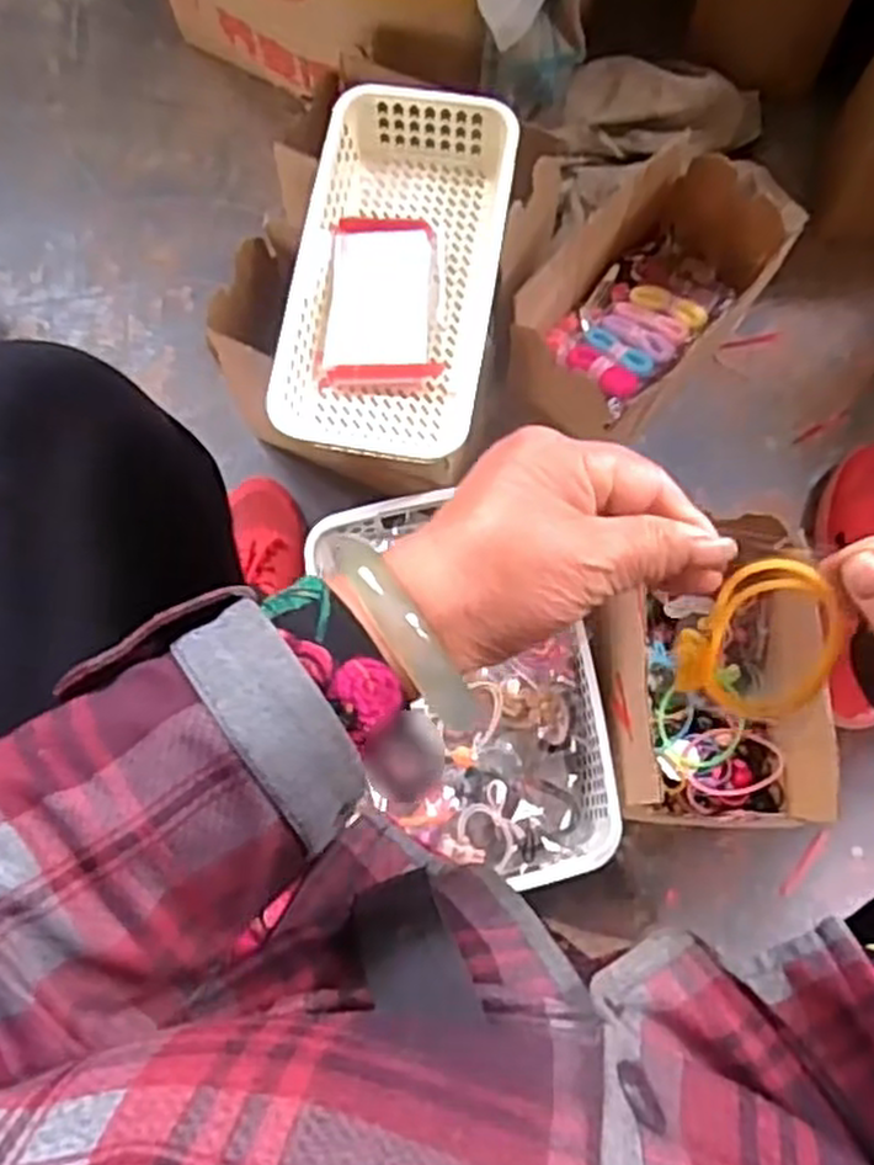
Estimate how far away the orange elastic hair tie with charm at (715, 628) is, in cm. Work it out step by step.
Edge pixels: (677, 639), (846, 639)
Physical span ≈ 6.3 cm
Span in pixels = 846 - 677 = 169 px
Focal length ≈ 930 px
Depth = focal length · physical span / span in pixels = 930 · 6.3 / 169 = 34.7 cm
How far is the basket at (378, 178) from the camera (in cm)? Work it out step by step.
Edge pixels: (430, 90), (363, 457)
Physical span ≈ 25.7 cm
Span in pixels = √((430 - 363)² + (457 - 90)²) = 373 px
Depth = focal length · physical span / span in pixels = 930 · 25.7 / 373 = 64.1 cm
